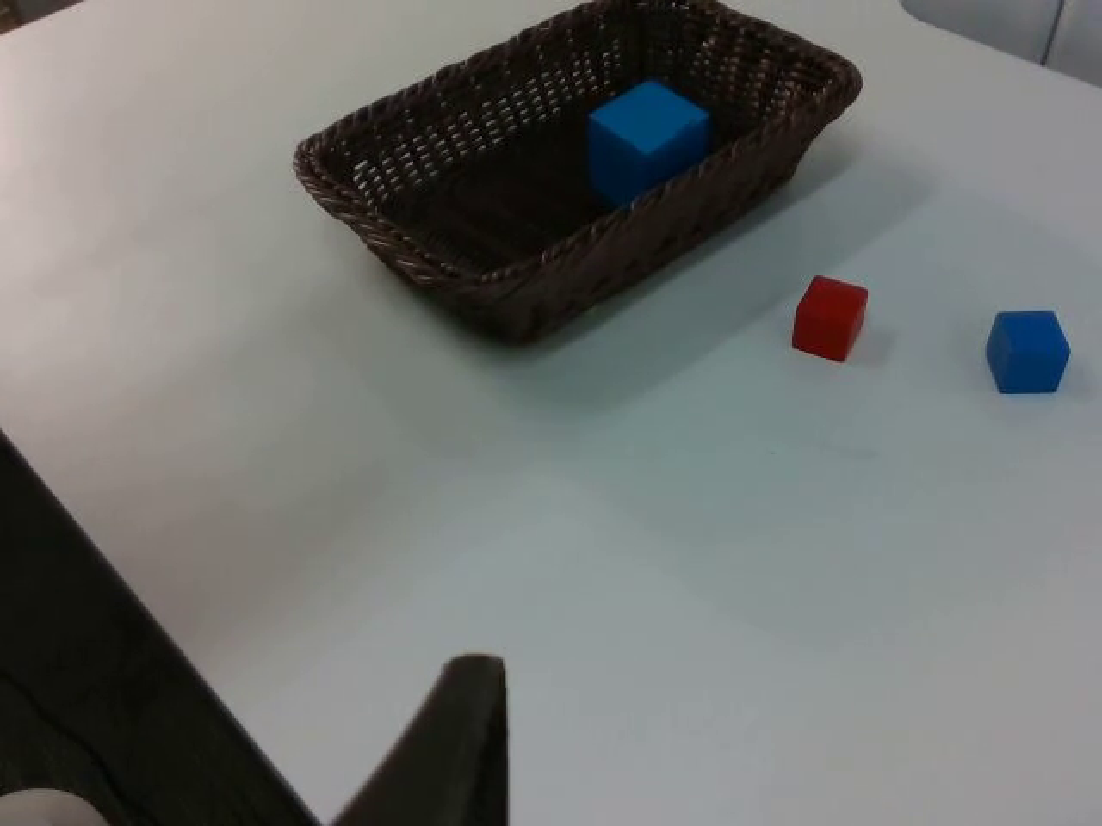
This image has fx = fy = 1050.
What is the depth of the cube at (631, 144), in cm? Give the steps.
True span ≈ 7.1 cm
Edge pixels: (589, 170), (698, 106)
Apparent span = √((698 − 589)² + (170 − 106)²) = 126 px
Distance = focal length × true span / apparent span = 1050 × 7.1 / 126 = 59.2 cm
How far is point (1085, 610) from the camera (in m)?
0.443
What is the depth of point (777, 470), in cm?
50.2
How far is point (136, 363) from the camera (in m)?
0.579
